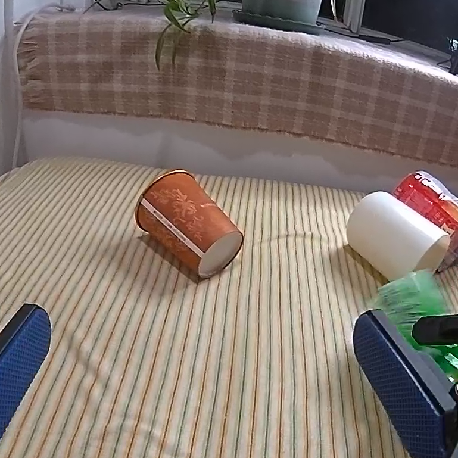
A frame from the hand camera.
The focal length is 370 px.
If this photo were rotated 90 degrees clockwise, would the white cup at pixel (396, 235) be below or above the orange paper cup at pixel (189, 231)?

Below.

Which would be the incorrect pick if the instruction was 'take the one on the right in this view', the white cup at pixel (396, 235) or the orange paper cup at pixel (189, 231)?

The orange paper cup.

